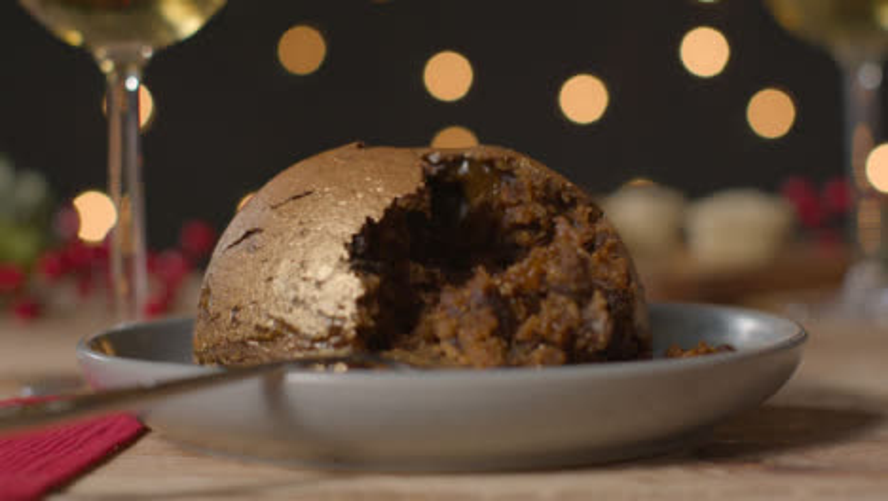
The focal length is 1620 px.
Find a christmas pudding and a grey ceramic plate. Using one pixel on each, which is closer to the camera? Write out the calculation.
Christmas pudding: pixel (422, 266), depth ≈ 51.2 cm
Grey ceramic plate: pixel (465, 401), depth ≈ 41.9 cm
Depths: 41.9 < 51.2
Closer: grey ceramic plate
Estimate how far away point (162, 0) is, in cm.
62.5
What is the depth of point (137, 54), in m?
0.650
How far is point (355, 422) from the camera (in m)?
0.422
